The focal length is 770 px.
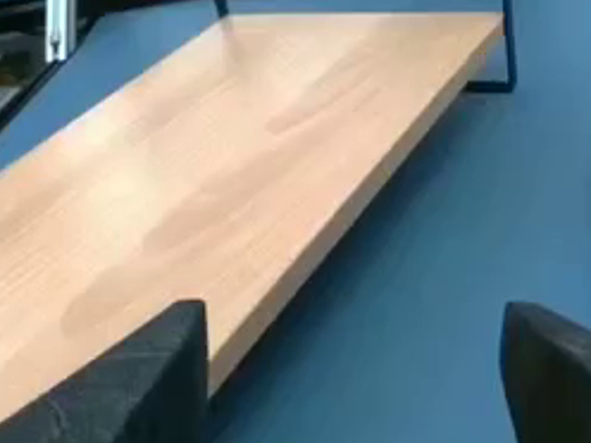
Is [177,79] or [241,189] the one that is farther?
[177,79]

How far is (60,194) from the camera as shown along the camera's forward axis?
1.223ft

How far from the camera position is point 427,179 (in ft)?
1.268

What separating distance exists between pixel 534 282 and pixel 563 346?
23.1cm

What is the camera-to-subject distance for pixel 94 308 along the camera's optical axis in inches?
11.36

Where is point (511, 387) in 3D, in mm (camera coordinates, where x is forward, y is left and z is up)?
(104, -29, -22)

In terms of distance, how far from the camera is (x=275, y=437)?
26.9 centimetres

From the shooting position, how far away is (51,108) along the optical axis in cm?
60.9

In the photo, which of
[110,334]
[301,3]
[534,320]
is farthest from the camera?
[301,3]

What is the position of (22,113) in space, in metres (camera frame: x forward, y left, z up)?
(0.612, 0.221, 0.088)

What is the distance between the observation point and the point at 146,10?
2.609 ft

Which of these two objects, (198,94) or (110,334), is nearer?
(110,334)

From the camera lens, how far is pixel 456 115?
1.438 feet

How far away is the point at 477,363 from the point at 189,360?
20.6 cm

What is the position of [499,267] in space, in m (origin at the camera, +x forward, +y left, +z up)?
(0.322, -0.084, -0.019)

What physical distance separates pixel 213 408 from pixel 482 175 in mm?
182

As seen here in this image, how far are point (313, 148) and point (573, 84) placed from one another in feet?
0.595

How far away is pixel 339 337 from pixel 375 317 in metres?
0.017

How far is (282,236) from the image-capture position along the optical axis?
0.298 meters

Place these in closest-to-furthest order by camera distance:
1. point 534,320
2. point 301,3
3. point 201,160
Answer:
point 534,320 → point 201,160 → point 301,3

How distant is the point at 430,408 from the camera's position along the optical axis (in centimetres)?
26.7

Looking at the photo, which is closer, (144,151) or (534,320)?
(534,320)

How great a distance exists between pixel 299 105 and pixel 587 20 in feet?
0.795
